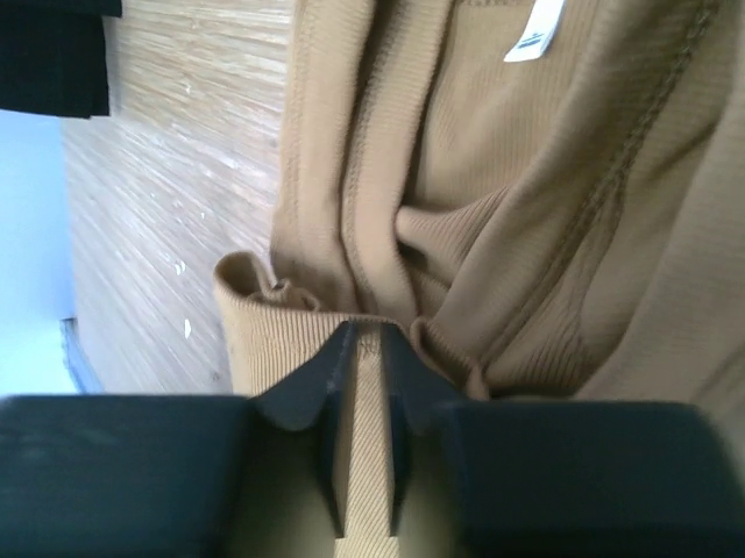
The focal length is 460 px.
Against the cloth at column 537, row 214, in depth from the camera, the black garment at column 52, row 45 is farther.
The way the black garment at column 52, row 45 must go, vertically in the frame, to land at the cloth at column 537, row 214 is down.
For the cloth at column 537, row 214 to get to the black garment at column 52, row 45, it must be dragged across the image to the left.
